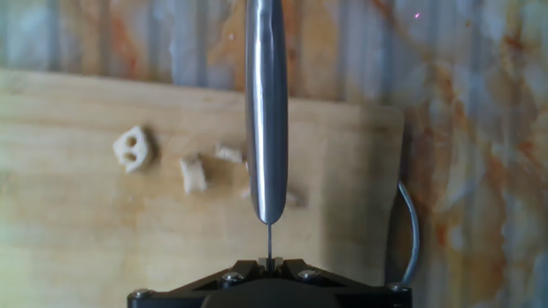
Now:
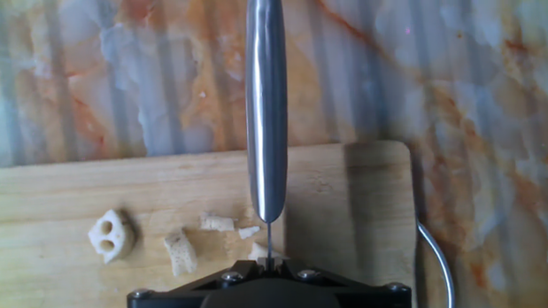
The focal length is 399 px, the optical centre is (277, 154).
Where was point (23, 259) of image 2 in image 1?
[50, 157]
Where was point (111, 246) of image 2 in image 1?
[133, 159]
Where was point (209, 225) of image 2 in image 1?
[223, 154]
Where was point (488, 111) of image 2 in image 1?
[478, 96]
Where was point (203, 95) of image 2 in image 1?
[231, 37]
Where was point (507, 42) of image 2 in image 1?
[507, 37]
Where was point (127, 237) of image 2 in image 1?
[148, 153]
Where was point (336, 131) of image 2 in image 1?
[344, 90]
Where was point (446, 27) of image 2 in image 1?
[458, 15]
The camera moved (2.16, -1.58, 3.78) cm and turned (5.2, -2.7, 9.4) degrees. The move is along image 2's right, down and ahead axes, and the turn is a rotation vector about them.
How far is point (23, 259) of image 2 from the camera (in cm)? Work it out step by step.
Same point in image 1: (50, 157)
Lens distortion: small
Without the rotation = (50, 157) rotated by (-5.2, 2.7, -9.4) degrees = (79, 228)
Shift in x = 79 - 23 = 56 px
Pixels from centre = 79 - 277 = -198 px
Depth = (focal length · move right - pixels from centre · move ahead) / shift = (399 · 2.16 - (-198) · 3.78) / 56 = (861.84 - (-748.44)) / 56 = 1610.28 / 56 = 28.8 cm
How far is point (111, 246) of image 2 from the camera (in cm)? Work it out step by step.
Same point in image 1: (133, 159)
Lens distortion: small
Without the rotation = (133, 159) rotated by (-5.2, 2.7, -9.4) degrees = (158, 217)
Shift in x = 158 - 111 = 47 px
Pixels from centre = 158 - 277 = -119 px
Depth = (focal length · move right - pixels from centre · move ahead) / shift = (399 · 2.16 - (-119) · 3.78) / 47 = (861.84 - (-449.82)) / 47 = 1311.66 / 47 = 27.9 cm
